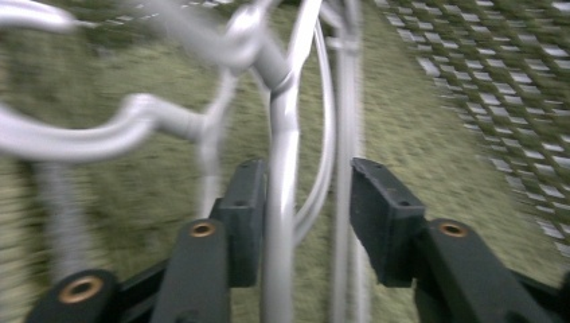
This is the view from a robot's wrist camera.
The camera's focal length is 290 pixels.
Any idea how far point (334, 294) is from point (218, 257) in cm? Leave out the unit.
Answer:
14.6
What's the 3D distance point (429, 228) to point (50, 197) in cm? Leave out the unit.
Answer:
10.5
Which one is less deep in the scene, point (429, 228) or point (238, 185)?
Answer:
point (429, 228)
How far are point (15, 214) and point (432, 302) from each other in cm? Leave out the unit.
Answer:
10.0
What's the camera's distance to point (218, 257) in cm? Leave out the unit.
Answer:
6.0
